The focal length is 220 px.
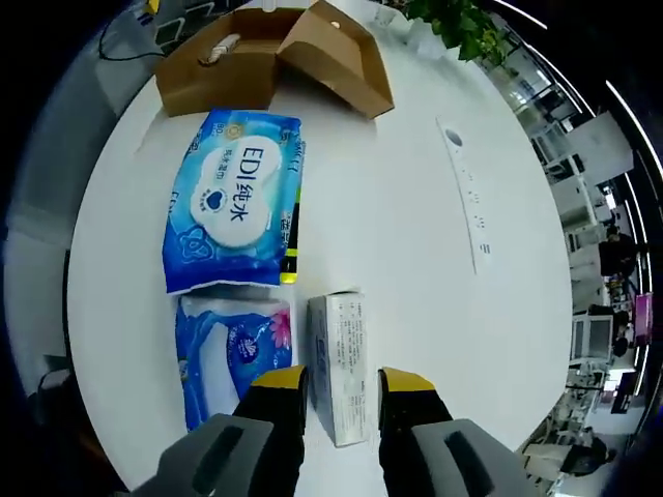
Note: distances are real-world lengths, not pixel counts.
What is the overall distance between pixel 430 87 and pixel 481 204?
31.0cm

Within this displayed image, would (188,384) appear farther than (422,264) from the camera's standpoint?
No

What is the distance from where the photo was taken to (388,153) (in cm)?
25.7

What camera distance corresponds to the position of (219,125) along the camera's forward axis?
159mm

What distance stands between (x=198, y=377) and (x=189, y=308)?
5.3 centimetres

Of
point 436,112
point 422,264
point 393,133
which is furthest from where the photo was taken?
point 436,112

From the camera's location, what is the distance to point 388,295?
221mm

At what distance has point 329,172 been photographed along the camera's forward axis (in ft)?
0.743

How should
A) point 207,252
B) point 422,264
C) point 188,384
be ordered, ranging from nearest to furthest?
1. point 188,384
2. point 207,252
3. point 422,264

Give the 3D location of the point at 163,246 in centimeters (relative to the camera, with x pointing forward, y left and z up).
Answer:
(13.3, 14.3, 1.6)

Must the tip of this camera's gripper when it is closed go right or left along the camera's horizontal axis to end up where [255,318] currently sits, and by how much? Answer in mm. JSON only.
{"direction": "left", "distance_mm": 69}

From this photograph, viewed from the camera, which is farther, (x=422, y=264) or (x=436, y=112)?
(x=436, y=112)

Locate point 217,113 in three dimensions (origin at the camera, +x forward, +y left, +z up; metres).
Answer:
(0.153, 0.125, 0.153)

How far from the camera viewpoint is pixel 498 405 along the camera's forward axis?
0.249 metres

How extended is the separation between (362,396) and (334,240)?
14.3cm

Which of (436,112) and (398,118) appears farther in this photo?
(436,112)

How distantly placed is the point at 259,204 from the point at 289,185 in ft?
0.100

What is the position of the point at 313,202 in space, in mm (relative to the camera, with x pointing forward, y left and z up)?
(215, 29, 65)

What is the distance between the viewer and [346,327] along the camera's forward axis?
139 mm

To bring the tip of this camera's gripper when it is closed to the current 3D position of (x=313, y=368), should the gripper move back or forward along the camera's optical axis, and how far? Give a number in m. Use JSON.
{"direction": "forward", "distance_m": 0.050}

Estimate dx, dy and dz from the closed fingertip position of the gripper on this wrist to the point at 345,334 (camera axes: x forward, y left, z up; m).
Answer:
(0.010, 0.009, 0.011)

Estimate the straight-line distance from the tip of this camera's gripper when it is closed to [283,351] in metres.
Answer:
0.055

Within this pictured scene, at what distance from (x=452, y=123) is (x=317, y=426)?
20.81 inches

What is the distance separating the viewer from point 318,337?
0.156 metres

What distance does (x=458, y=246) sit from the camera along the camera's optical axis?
263 millimetres

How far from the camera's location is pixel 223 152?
0.161 m

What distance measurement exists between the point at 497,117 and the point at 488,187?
43.3 cm
